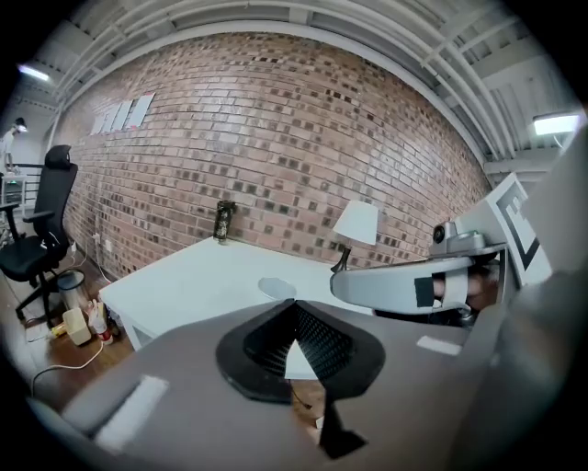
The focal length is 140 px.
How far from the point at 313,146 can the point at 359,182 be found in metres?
0.337

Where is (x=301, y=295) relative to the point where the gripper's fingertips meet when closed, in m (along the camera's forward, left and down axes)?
(0.308, -0.018, 0.146)

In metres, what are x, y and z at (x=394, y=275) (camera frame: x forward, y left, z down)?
(0.077, -0.066, 0.027)

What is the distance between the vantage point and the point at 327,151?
2.307ft

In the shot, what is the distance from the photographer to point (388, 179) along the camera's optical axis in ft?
2.498

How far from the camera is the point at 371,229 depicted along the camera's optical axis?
589 mm

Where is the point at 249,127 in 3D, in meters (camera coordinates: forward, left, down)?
(0.645, 0.248, -0.593)

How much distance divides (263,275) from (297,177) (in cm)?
52.9

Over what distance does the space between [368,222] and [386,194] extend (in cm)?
37.0

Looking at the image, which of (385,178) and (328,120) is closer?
(328,120)

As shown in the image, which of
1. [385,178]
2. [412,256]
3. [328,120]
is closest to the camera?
[328,120]

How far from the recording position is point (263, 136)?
2.171 ft

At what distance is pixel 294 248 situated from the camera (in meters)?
0.778

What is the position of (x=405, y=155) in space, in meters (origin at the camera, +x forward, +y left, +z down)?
(0.748, -0.792, -0.549)

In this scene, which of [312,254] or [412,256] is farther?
[412,256]

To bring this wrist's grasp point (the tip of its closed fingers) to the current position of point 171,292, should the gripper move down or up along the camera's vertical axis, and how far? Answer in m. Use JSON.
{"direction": "down", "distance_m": 0.082}

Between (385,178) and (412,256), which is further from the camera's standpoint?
(412,256)

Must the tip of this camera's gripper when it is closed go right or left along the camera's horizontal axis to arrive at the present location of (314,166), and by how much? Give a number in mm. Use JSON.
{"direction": "right", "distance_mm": 107}

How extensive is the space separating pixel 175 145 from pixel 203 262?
2.595 ft

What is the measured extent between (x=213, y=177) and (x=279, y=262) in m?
0.588

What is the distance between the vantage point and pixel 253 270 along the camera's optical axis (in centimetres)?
48.5

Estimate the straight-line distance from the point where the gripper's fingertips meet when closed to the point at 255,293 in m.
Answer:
0.298

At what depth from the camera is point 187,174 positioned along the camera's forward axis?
655mm

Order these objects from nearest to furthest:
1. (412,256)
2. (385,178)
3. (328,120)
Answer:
(328,120) → (385,178) → (412,256)

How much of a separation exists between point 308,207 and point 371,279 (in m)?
0.683

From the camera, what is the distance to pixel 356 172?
73.7cm

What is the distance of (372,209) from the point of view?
0.589 metres
